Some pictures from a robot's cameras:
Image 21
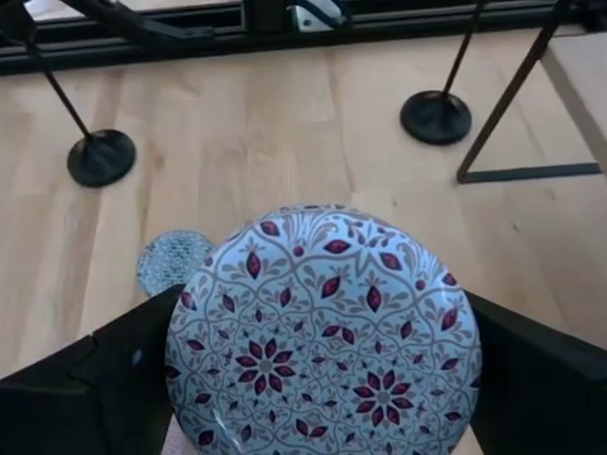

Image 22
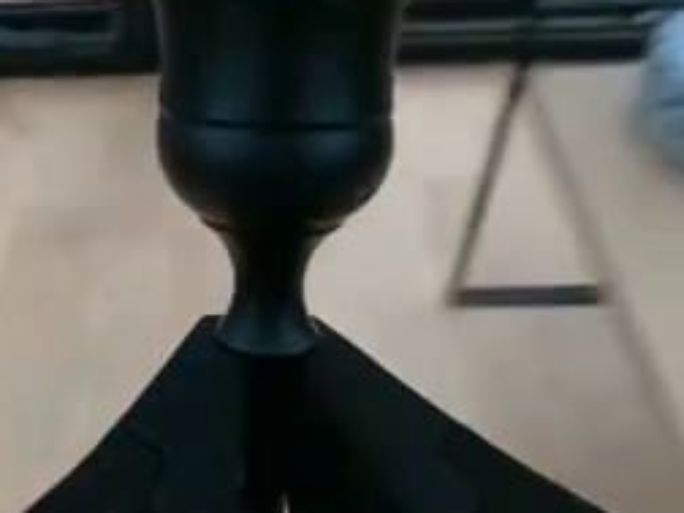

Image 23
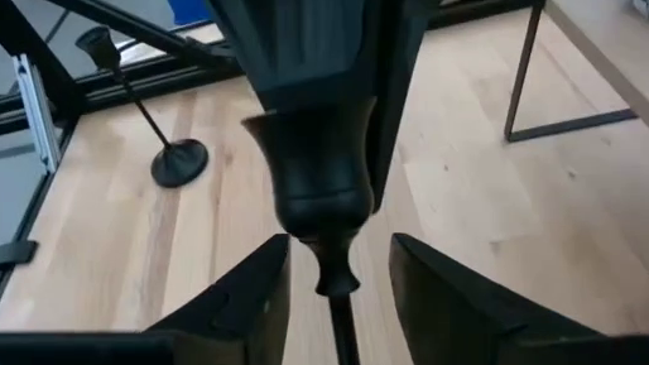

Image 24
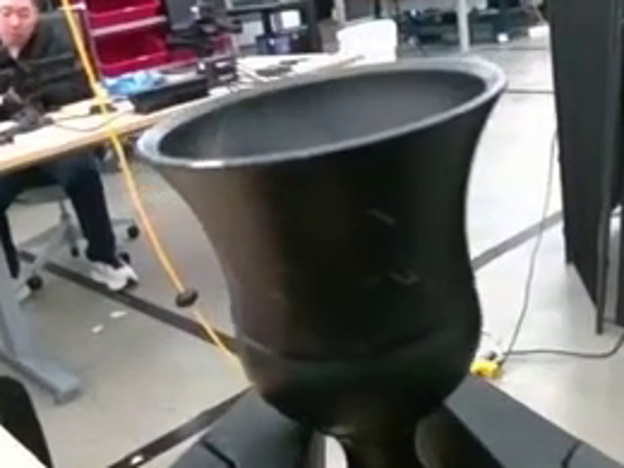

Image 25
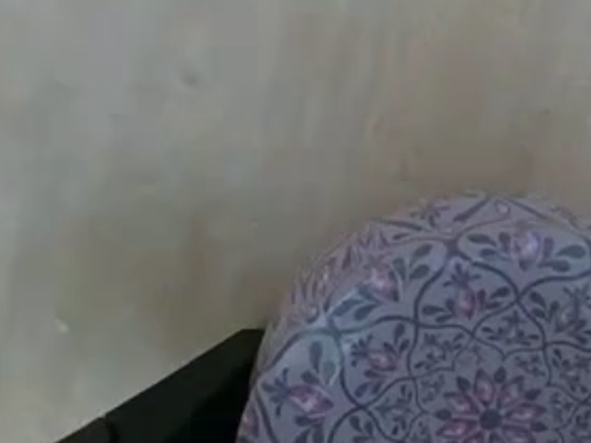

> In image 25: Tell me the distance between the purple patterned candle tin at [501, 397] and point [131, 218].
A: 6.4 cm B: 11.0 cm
A
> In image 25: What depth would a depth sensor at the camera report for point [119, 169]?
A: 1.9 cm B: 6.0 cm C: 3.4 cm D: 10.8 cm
D
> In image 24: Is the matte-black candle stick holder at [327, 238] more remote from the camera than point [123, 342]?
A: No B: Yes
A
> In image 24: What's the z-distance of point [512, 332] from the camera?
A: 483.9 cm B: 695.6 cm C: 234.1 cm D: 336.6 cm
C
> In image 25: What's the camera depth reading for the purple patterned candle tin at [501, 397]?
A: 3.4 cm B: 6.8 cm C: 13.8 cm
B
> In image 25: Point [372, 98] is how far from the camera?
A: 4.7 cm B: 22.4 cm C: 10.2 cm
C
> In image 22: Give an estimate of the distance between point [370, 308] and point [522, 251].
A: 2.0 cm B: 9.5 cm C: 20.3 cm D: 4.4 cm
B
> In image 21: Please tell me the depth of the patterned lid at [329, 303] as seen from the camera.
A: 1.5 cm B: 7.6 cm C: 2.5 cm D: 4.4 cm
B
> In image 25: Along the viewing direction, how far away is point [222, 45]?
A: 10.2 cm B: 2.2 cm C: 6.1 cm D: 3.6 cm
A
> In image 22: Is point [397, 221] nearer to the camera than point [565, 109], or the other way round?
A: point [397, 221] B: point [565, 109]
B
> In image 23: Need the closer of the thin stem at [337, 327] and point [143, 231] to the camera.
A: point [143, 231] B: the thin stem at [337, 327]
B
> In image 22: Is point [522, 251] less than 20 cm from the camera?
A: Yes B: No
B
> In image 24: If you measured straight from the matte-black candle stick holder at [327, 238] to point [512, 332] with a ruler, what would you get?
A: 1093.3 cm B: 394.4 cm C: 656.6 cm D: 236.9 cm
D
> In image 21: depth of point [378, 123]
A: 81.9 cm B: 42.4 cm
B
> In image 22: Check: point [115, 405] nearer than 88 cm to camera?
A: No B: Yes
B
